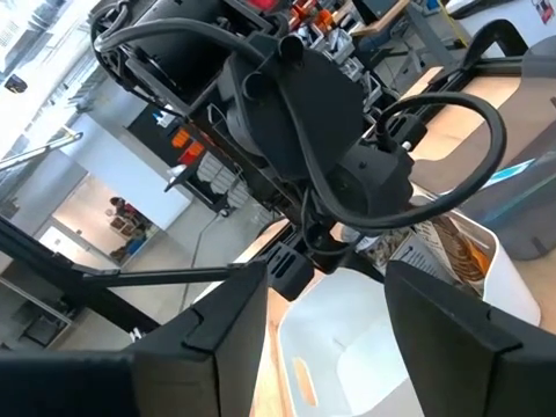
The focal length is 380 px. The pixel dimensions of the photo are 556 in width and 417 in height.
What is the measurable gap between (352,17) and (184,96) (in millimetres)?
2361

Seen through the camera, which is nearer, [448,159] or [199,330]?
[199,330]

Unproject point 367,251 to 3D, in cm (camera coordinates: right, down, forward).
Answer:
(7.2, 3.5, 29.9)

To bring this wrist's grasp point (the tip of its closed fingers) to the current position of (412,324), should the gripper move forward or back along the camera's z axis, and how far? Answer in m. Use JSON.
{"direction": "back", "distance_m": 0.023}

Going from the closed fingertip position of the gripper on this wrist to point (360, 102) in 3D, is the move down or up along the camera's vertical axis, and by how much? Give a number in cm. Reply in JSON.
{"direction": "up", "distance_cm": 7.5}

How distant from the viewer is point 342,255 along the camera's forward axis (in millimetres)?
290

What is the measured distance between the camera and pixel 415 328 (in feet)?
0.28

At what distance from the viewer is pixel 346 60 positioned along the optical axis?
2125 mm

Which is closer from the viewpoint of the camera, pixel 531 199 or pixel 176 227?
pixel 531 199

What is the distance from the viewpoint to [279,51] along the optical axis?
0.18 metres

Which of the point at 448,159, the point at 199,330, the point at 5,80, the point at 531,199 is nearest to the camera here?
the point at 199,330

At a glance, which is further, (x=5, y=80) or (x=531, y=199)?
(x=5, y=80)

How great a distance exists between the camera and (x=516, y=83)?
501 mm

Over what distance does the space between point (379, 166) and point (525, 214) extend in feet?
0.60

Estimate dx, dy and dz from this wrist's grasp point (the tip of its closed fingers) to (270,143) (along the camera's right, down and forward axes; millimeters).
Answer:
(-17, -52, 78)

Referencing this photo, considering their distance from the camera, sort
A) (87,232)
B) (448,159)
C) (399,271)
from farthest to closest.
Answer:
(87,232) > (448,159) > (399,271)

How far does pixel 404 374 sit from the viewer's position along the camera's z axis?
323mm

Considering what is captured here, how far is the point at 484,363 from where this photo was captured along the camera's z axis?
0.195ft

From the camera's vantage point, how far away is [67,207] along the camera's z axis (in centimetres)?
482.6

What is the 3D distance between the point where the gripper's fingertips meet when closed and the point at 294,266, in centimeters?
17.3

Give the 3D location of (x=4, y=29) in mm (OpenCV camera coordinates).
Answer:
(-2494, -1631, 3460)

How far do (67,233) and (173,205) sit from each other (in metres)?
1.36

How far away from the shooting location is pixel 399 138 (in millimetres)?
295

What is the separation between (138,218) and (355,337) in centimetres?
504.0

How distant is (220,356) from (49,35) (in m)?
4.67

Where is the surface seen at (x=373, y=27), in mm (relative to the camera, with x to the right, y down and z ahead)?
(529, -999, 2043)

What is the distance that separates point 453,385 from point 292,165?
5.43 inches
